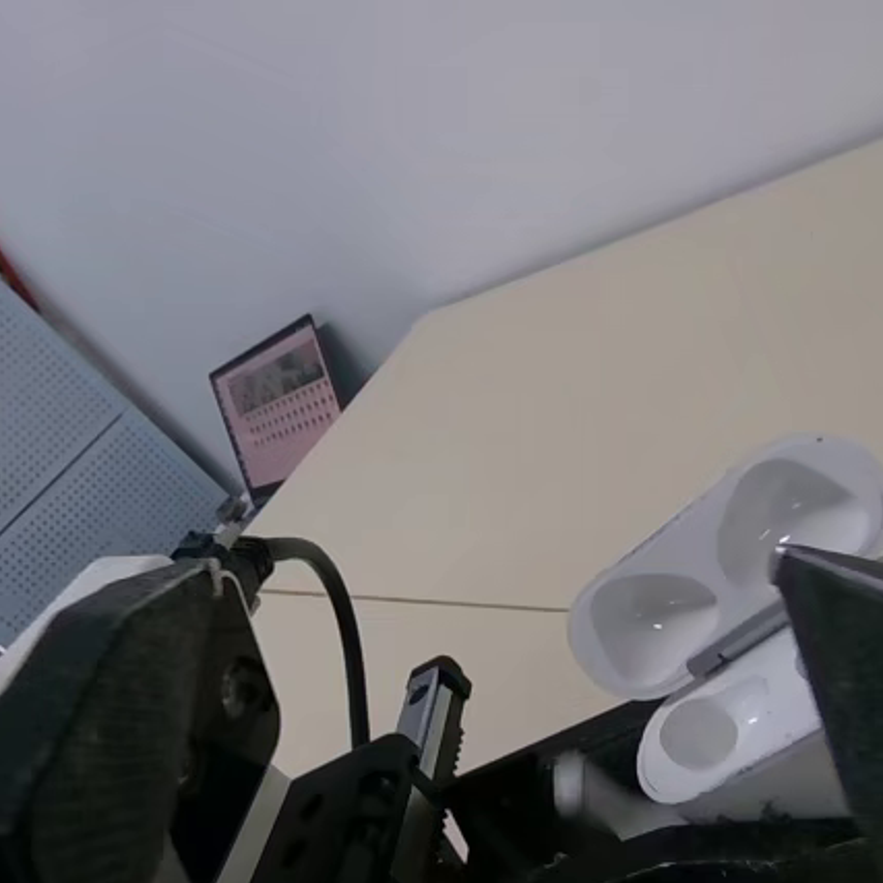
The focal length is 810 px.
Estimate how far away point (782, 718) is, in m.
0.10
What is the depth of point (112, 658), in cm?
7.3
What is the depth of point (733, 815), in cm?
10.5
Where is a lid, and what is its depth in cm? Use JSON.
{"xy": [815, 491], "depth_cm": 10.5}
